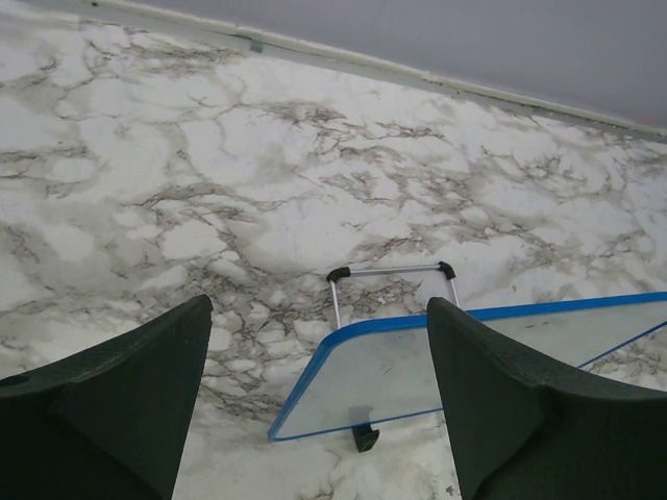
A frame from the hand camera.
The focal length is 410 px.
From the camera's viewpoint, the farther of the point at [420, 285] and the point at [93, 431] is the point at [420, 285].
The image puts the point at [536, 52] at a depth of 22.9 inches.
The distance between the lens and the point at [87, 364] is 3.4 inches.
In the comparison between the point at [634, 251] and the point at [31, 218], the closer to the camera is the point at [31, 218].
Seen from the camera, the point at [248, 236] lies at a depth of 16.2 inches.
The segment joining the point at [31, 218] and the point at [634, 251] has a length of 29.9 inches.
